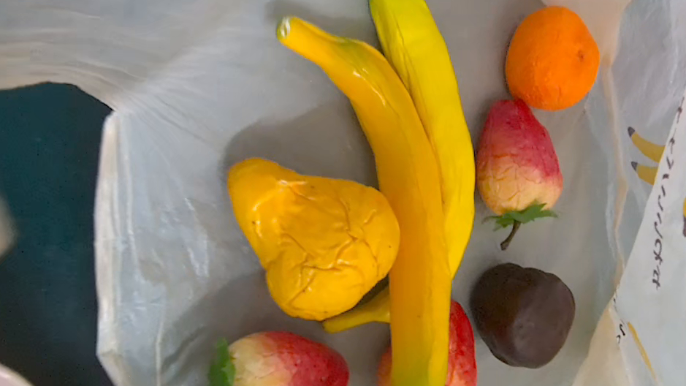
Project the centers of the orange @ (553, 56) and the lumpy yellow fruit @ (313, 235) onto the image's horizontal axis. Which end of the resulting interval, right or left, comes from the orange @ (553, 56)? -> right
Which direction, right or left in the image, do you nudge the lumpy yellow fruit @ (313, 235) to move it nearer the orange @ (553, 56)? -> right
